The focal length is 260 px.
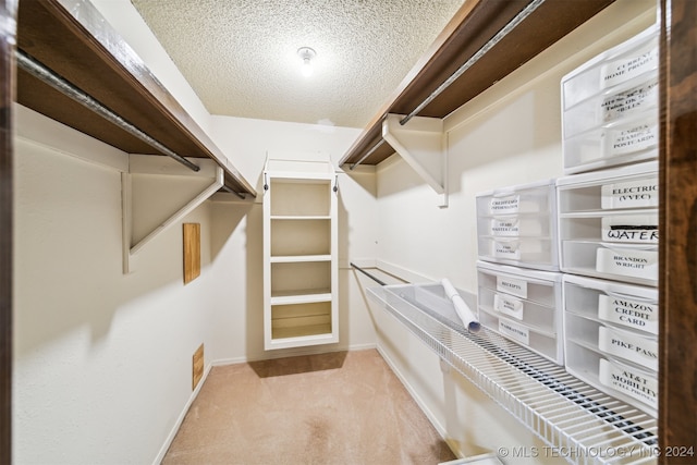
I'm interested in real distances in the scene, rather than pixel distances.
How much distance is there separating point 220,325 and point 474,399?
2086 mm

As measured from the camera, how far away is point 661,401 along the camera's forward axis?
262 millimetres

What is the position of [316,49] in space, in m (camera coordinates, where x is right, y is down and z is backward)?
(-0.18, -1.03, -1.44)

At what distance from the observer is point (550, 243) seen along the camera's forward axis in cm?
69

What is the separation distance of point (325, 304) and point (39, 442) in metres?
1.89

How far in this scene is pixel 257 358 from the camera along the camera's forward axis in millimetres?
2389

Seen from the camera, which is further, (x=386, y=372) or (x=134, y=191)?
(x=386, y=372)

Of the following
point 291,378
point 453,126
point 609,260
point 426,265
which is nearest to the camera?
point 609,260

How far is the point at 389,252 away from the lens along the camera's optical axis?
2.31 m

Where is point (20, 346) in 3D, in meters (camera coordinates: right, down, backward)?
(-0.88, 0.31, -0.69)

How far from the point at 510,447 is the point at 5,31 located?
1591 mm

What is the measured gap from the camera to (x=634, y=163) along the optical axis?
53 centimetres

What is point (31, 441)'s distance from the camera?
0.72 m

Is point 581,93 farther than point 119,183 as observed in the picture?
No

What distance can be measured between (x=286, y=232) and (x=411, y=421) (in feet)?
5.72

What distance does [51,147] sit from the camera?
0.78 meters

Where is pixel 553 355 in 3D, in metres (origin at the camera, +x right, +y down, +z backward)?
(0.54, 0.32, -0.67)

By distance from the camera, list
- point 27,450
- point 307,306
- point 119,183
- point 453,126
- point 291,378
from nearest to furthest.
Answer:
1. point 27,450
2. point 119,183
3. point 453,126
4. point 291,378
5. point 307,306

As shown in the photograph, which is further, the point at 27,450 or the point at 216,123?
the point at 216,123

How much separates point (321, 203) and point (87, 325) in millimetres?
1835

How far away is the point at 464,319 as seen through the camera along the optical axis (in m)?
0.91

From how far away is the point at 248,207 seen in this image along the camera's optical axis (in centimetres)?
236

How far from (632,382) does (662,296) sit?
40cm
